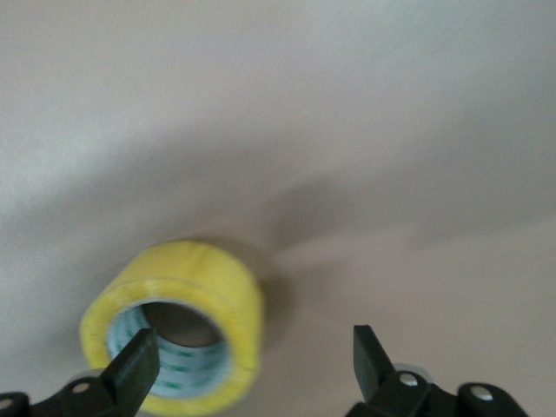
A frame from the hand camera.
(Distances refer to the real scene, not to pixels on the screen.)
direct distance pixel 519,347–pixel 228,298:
220 millimeters.
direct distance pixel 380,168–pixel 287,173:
58 millimeters.
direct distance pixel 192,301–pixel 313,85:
138 millimeters.
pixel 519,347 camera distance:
245 millimeters.
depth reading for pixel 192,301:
174 millimeters.
